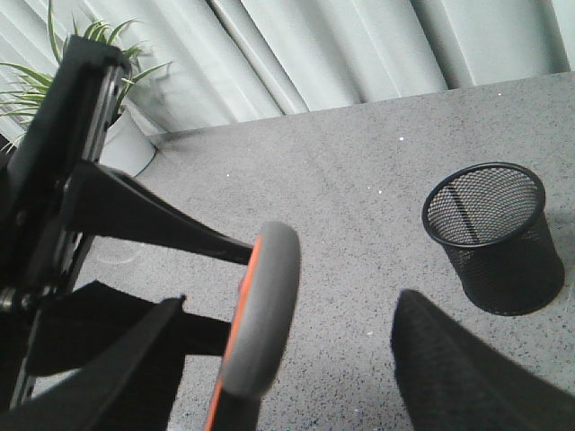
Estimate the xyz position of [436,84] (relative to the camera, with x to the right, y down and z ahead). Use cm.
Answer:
(21.3, -17.8, 65.1)

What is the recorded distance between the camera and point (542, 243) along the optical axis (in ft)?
1.068

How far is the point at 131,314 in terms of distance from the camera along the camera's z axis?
0.162 m

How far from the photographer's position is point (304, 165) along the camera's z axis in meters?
0.708

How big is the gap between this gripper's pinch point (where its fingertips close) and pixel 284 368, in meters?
0.356

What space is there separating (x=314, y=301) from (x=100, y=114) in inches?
14.30

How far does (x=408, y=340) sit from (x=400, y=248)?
0.388m

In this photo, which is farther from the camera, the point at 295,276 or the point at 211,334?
the point at 211,334

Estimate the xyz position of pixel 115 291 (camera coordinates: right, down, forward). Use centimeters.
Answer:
(-7.0, 3.4, 17.8)

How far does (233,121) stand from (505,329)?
0.767m

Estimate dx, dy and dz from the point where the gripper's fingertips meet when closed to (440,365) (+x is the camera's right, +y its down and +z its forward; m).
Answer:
(0.028, -0.001, -0.033)

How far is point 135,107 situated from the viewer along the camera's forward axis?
116.4 cm

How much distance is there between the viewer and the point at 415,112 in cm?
64.3

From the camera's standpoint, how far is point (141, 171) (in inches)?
43.46

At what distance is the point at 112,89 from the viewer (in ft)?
0.574

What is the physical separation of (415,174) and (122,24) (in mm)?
686

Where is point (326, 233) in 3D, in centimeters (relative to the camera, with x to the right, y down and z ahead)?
(4.5, 3.5, 55.9)

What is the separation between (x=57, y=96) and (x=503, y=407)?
164 mm

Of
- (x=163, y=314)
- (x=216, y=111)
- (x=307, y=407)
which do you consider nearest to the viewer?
(x=163, y=314)

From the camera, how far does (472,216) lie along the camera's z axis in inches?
15.32

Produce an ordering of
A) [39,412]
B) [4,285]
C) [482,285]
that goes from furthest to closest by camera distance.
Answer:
[482,285]
[4,285]
[39,412]

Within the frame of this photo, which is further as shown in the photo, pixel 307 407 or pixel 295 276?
pixel 307 407

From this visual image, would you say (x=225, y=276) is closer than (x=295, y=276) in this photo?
No

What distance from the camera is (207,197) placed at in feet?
2.652

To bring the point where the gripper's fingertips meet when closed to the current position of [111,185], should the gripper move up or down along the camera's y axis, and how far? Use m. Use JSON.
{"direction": "up", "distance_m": 0.039}

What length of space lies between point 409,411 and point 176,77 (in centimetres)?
97.4

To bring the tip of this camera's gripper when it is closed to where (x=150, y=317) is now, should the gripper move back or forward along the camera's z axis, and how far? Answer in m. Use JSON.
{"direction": "back", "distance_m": 0.018}
